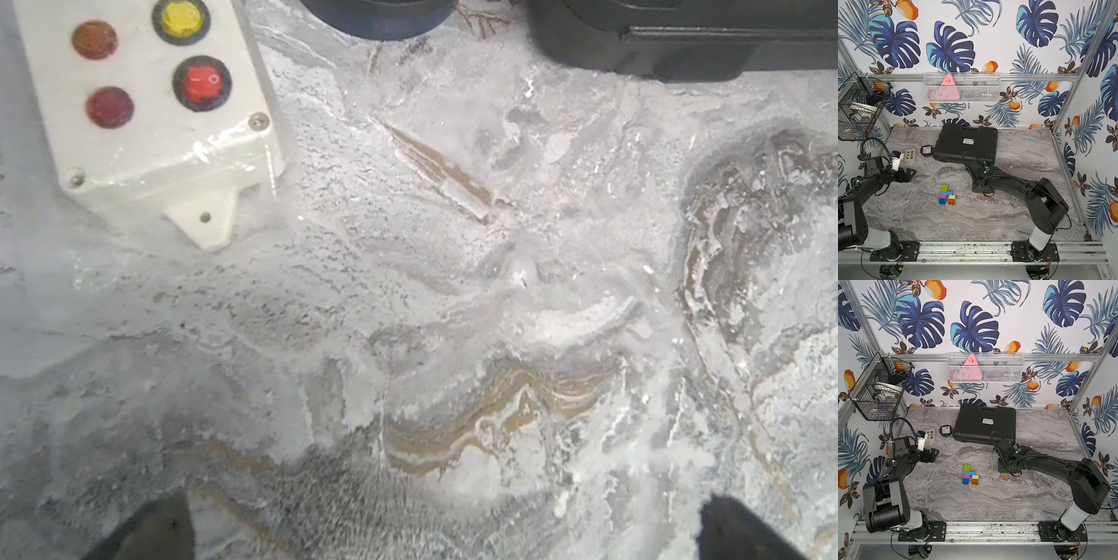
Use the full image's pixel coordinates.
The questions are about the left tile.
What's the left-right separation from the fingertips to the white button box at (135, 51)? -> 9cm to the left
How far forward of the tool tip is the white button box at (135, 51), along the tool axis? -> Approx. 10cm
